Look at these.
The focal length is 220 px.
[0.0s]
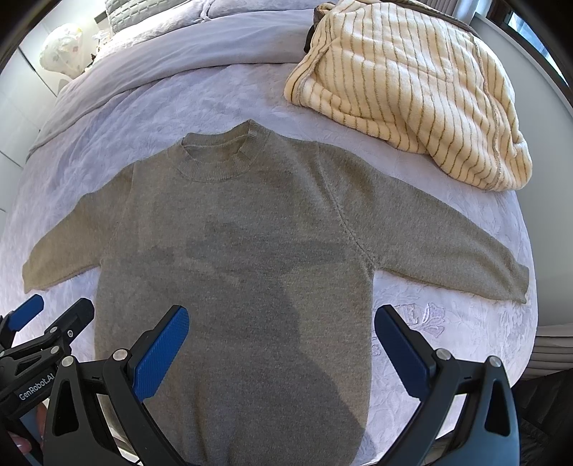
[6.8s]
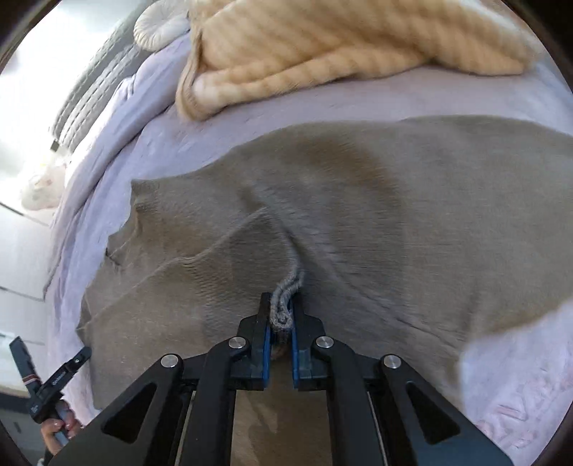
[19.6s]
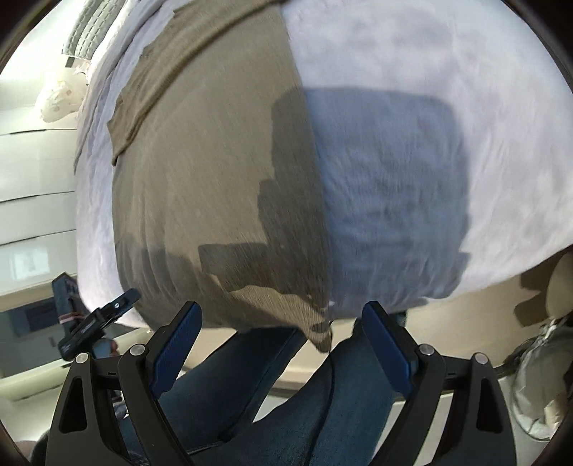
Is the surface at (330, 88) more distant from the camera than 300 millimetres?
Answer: no
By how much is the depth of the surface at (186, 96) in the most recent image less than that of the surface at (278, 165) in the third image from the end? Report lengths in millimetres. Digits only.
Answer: 118
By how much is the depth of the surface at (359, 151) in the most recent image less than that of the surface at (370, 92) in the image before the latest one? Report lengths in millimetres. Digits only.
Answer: 28
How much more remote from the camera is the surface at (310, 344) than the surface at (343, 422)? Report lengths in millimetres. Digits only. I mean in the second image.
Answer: 33
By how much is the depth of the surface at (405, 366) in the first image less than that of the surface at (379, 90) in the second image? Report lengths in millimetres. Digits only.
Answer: 73
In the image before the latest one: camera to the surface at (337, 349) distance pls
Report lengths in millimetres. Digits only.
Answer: 68
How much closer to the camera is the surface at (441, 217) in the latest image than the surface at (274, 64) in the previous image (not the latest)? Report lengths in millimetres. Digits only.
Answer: 58
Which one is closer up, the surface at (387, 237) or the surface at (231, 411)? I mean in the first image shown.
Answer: surface at (231, 411)
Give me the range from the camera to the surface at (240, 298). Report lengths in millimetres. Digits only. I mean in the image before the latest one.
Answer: 118
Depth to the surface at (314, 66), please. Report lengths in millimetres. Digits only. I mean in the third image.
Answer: 123
